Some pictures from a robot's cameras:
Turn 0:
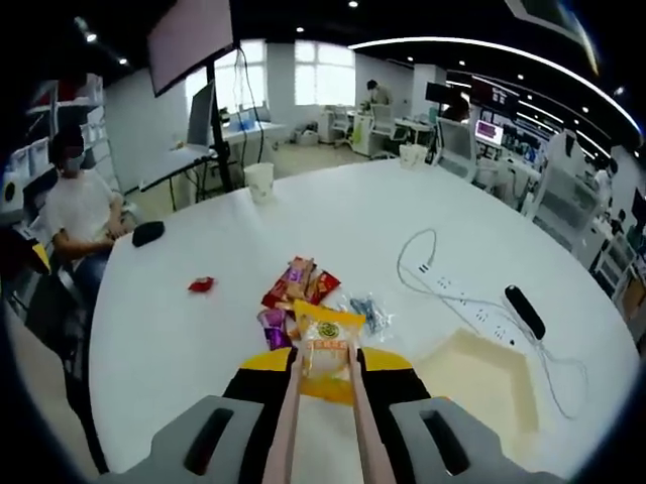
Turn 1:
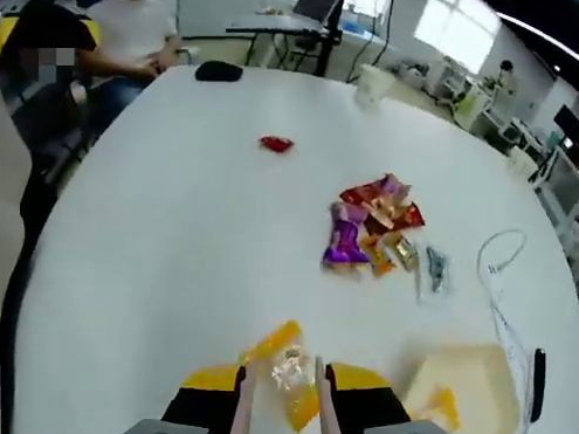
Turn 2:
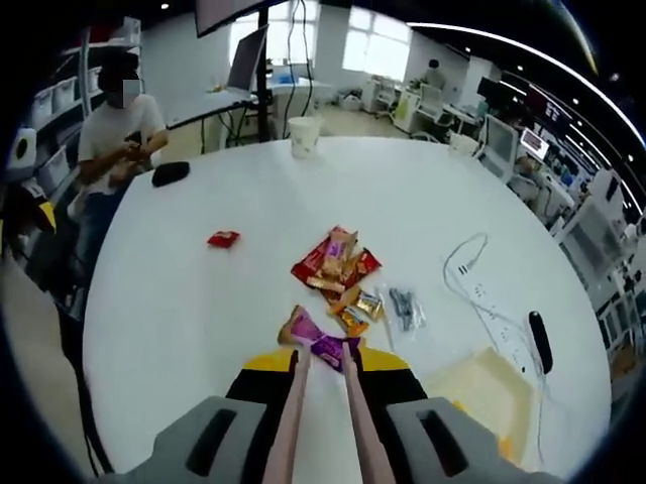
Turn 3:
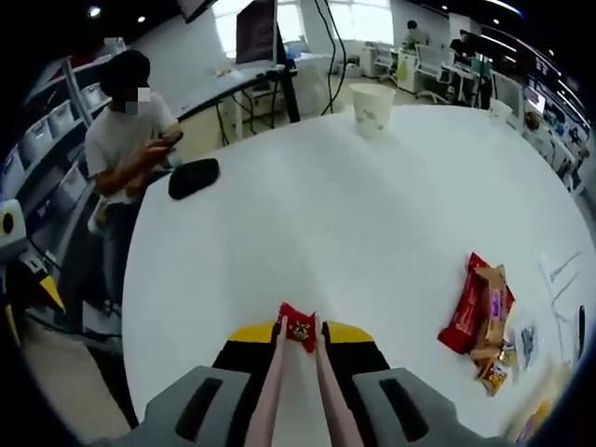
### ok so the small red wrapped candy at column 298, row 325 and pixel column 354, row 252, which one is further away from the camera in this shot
pixel column 354, row 252

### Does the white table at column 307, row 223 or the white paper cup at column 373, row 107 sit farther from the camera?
the white paper cup

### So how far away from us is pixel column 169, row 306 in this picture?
17.6 cm

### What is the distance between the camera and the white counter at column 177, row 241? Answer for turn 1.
21.0 cm

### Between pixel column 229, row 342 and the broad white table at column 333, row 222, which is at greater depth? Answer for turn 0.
the broad white table at column 333, row 222

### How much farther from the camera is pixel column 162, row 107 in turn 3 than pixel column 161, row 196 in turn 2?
28.1 cm

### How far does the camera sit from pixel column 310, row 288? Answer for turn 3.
17.0 cm

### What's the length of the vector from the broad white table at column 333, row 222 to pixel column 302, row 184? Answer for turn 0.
21.7 cm

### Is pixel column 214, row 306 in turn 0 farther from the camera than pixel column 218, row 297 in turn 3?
yes

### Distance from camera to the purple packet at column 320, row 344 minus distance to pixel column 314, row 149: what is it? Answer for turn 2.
-25.5 cm

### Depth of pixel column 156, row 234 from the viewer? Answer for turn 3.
24.6 cm

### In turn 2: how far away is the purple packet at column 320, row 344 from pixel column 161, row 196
41.0 cm

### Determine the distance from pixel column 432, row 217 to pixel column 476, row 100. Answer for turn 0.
230.6 cm

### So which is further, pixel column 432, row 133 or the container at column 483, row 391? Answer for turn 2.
pixel column 432, row 133

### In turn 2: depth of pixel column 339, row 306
22.4 cm

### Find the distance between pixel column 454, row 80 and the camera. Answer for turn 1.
297.7 cm

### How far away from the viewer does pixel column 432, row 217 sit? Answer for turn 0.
45.3 cm

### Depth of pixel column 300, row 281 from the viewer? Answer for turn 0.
26.8 cm

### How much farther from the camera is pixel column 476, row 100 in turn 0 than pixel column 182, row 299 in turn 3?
127.5 cm

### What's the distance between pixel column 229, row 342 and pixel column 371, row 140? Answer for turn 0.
379.0 cm

